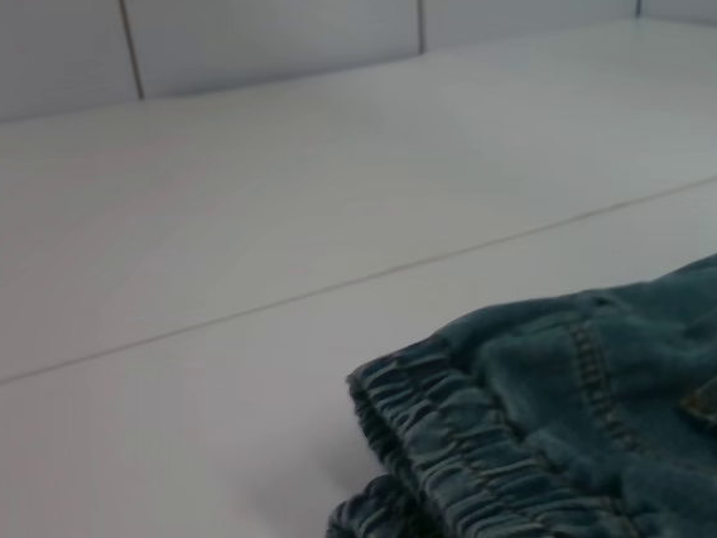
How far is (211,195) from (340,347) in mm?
270

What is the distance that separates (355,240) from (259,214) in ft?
0.31

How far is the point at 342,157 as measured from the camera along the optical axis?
685 millimetres

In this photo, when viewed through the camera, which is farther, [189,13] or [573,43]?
[573,43]

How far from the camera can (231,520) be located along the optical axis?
0.931 ft

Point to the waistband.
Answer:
[468,467]

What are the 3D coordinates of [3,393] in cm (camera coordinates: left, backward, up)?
(17.1, -37.4, -6.0)

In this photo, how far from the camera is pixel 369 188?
1.983ft

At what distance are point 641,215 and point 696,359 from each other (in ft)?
0.77

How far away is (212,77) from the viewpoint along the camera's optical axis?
96.3 centimetres

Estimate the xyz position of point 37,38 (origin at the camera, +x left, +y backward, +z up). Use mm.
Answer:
(352, -856, 253)

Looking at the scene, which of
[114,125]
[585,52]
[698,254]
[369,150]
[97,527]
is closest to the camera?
[97,527]

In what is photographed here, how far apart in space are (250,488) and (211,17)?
2.486ft

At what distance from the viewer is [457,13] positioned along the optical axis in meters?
1.10

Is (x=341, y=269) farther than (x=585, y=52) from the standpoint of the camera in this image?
No

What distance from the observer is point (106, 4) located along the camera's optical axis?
2.868 feet

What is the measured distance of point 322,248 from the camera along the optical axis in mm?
507

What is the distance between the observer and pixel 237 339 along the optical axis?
1.329 ft
